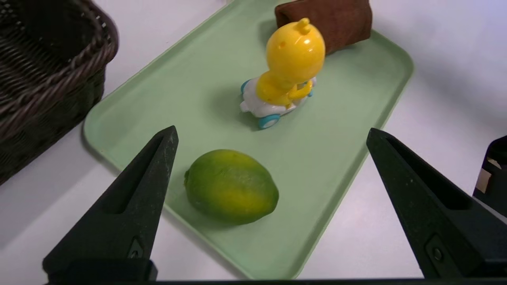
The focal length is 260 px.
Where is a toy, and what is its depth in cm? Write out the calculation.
Pixel: (277, 91)
Opposite edges: (259, 120), (314, 27)
Size in the image = sqrt((314 - 259)^2 + (120 - 27)^2) = 108 px
Actual size ≈ 10.8 cm
Depth = focal length * actual size / size in the image = 260 * 10.8 / 108 = 26.0 cm
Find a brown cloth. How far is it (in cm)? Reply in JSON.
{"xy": [340, 17], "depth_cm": 31.4}
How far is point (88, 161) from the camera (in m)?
0.258
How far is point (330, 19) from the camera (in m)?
0.311
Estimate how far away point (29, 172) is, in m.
0.245
